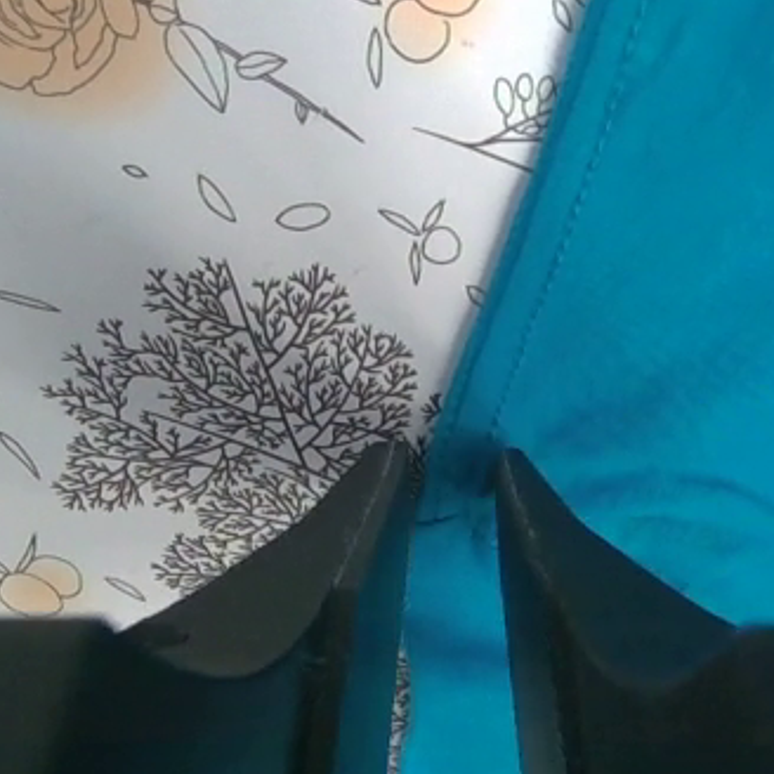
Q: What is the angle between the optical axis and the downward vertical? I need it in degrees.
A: 30°
